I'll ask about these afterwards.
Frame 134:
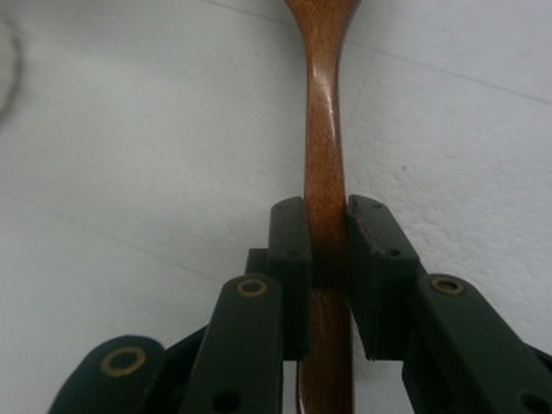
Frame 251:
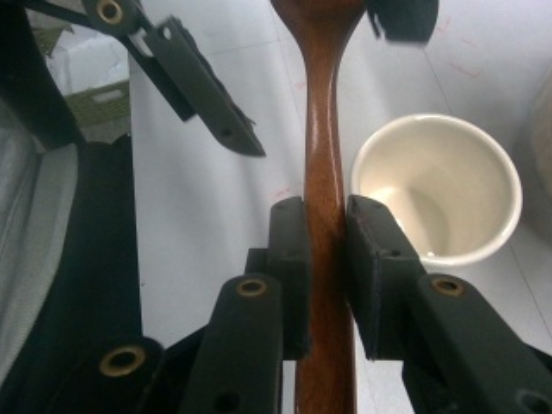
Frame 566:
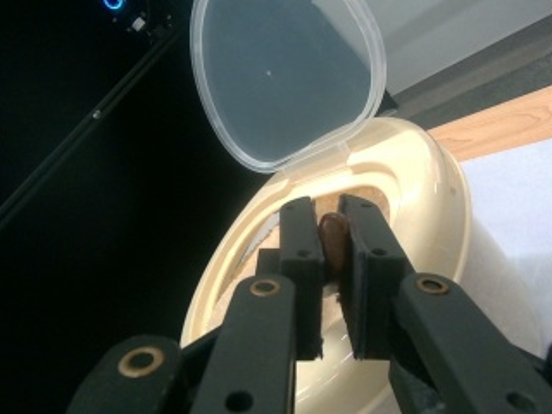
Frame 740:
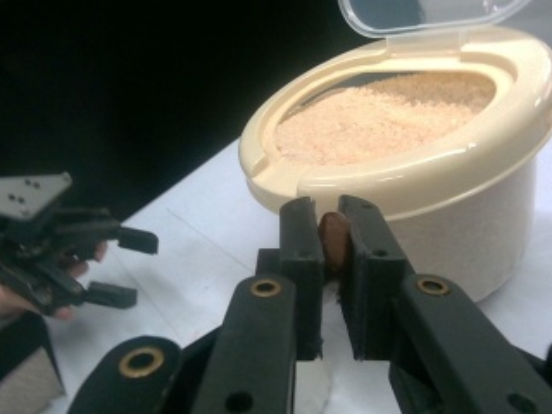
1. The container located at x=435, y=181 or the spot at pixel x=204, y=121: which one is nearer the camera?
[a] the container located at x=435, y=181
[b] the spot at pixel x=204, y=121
[a]
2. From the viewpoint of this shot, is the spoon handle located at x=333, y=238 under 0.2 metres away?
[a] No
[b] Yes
[b]
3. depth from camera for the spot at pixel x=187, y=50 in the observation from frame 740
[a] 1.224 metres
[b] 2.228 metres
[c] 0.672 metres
[a]
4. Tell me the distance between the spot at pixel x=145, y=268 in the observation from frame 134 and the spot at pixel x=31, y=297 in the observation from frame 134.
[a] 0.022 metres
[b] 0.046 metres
[b]
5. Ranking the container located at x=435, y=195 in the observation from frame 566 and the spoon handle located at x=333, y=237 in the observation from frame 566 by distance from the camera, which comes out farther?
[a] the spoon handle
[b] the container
[b]
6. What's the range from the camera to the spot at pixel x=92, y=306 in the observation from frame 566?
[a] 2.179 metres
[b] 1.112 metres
[b]
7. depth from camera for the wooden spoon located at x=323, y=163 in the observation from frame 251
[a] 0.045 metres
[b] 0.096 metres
[b]
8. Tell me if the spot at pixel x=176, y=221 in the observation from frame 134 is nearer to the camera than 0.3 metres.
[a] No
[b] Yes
[b]
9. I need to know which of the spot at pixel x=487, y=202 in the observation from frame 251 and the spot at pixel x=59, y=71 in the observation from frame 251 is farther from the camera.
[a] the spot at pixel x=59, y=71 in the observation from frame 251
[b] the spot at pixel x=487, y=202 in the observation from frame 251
[a]
